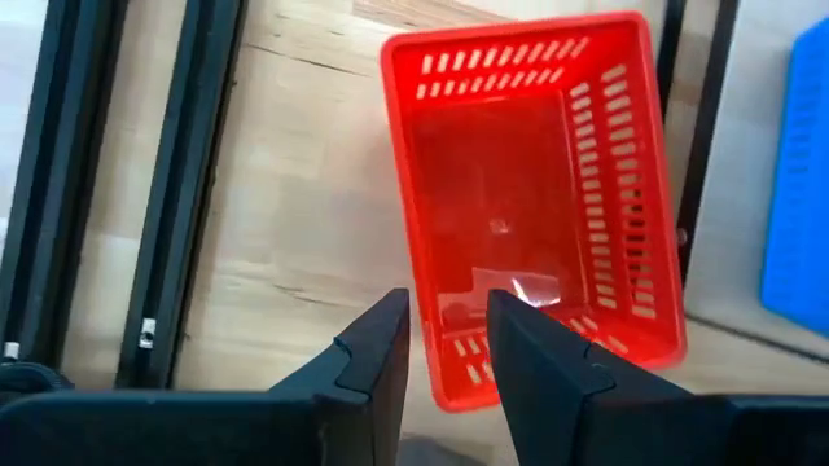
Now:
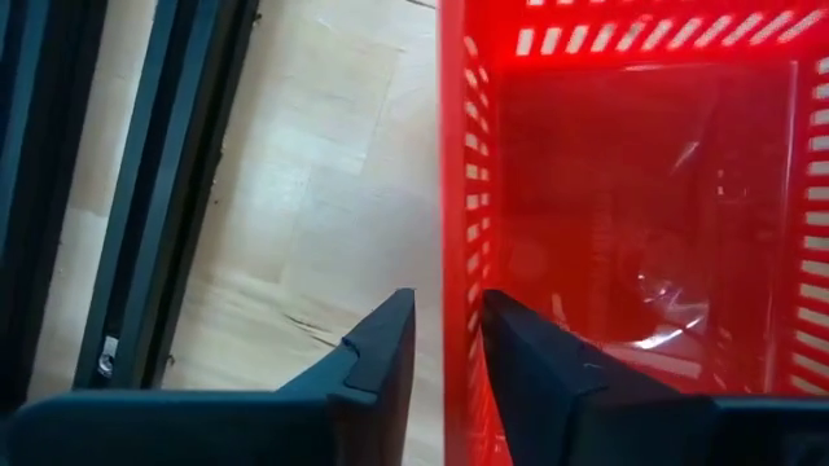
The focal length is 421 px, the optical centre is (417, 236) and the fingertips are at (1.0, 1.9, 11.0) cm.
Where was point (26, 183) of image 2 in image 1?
[61, 213]
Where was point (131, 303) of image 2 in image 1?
[164, 296]
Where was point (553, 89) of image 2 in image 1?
[438, 117]
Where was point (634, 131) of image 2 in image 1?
[483, 141]
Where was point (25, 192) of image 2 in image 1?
[60, 220]
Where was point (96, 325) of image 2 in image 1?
[135, 317]
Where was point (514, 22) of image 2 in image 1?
[416, 81]
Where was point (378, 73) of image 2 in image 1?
[324, 115]
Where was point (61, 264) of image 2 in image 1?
[82, 276]
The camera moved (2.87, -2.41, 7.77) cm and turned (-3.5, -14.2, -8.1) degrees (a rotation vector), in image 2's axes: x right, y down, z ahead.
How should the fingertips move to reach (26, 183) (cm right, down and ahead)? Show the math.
Same point in image 1: (61, 213)
Lens distortion: small
With the camera's turn undone = (61, 213) rotated by (3.5, 14.2, 8.1) degrees = (216, 156)
Parallax in x = 216 − 26 = 190 px
Pixels from centre = 216 − 417 = -201 px
Depth = (focal length × move right − pixels from centre × move ahead) ÷ parallax = (421 × 2.87 − (-201) × 7.77) ÷ 190 = (1208.27 − (-1561.77)) ÷ 190 = 2770.04 ÷ 190 = 14.6 cm
Right of the camera ≈ -13.7 cm
Down from the camera ≈ -1.9 cm
From the fingertips = (right, down, depth) − fingertips = (-13.7, -1.9, 14.6) − (1.0, 1.9, 11.0) = (-14.7, -3.8, 3.6) cm
Between the fingers? no
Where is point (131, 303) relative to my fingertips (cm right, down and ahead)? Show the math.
Same point in image 1: (164, 296)
Lens distortion: small
With the camera's turn undone = (164, 296) rotated by (3.5, 14.2, 8.1) degrees = (287, 240)
Parallax in x = 287 − 131 = 156 px
Pixels from centre = 287 − 417 = -130 px
Depth = (focal length × move right − pixels from centre × move ahead) ÷ parallax = (421 × 2.87 − (-130) × 7.77) ÷ 156 = (1208.27 − (-1010.1)) ÷ 156 = 2218.37 ÷ 156 = 14.2 cm
Right of the camera ≈ -9.8 cm
Down from the camera ≈ 2.3 cm
From the fingertips = (right, down, depth) − fingertips = (-9.8, 2.3, 14.2) − (1.0, 1.9, 11.0) = (-10.8, 0.4, 3.2) cm
Between the fingers? no
